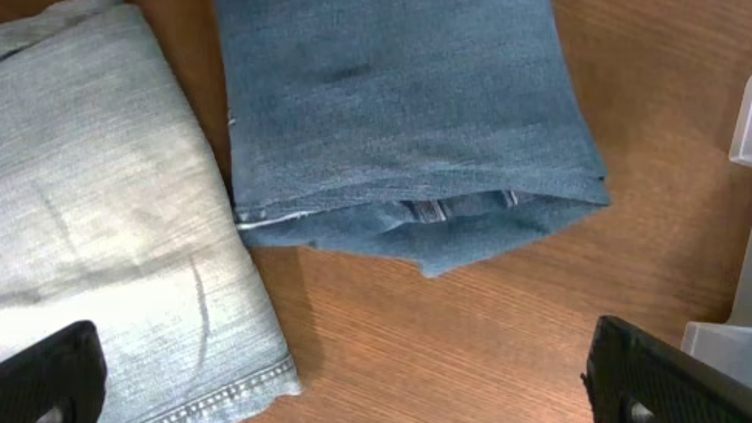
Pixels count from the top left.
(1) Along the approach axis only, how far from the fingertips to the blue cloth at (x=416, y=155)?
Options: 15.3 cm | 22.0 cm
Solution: 15.3 cm
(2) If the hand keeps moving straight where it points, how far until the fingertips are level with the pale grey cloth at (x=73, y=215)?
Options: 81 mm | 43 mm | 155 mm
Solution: 155 mm
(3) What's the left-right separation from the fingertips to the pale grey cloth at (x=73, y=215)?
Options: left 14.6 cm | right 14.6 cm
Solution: left 14.6 cm
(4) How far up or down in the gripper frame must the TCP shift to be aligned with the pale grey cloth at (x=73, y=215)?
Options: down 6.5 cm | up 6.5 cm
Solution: down 6.5 cm
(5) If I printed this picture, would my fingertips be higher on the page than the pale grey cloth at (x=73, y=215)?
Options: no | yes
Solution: no
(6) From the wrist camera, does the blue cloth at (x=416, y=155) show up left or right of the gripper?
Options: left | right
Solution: right
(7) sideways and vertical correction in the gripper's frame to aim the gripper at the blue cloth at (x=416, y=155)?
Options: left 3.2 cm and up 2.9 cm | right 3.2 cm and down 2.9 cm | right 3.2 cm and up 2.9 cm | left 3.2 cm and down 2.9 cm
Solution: right 3.2 cm and down 2.9 cm
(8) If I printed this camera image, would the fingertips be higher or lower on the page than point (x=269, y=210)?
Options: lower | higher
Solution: lower
